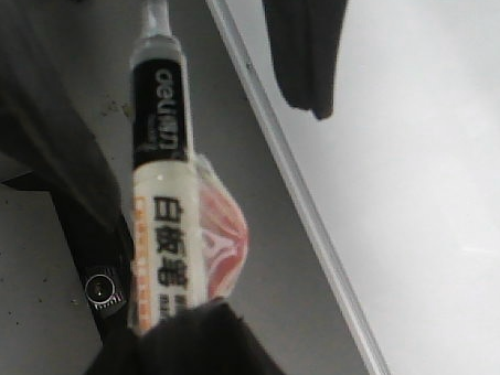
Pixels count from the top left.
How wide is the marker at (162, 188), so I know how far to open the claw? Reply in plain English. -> 16mm wide.
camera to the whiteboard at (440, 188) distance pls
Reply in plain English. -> It's roughly 326mm from the lens.
